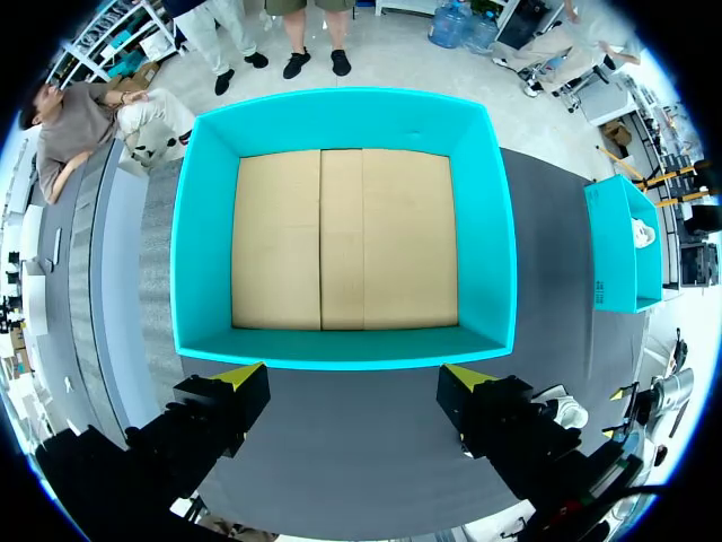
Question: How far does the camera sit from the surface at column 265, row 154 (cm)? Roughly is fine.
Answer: The camera is 34 cm from the surface at column 265, row 154.

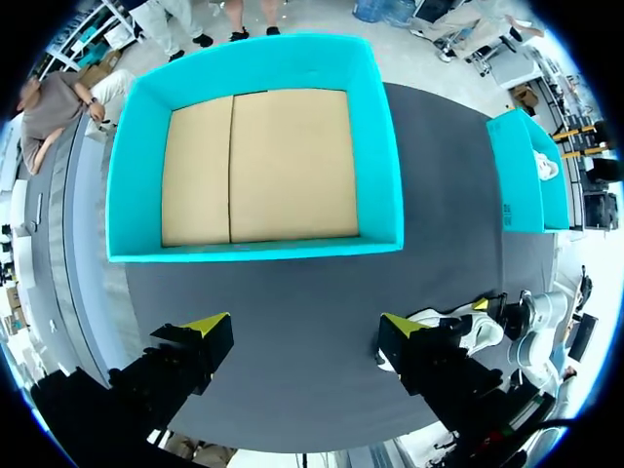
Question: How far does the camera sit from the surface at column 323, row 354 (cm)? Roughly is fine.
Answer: The camera is 34 cm from the surface at column 323, row 354.

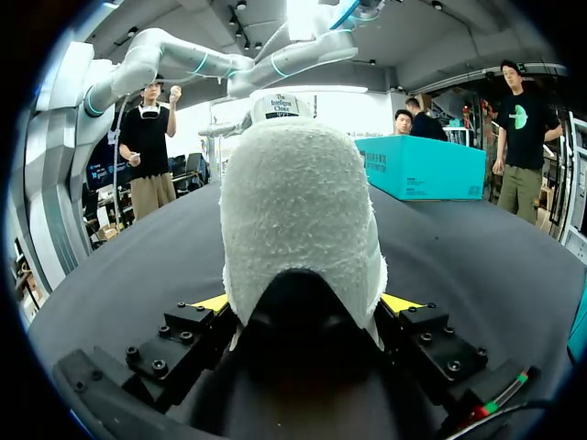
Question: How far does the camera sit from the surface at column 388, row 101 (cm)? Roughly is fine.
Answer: The camera is 372 cm from the surface at column 388, row 101.

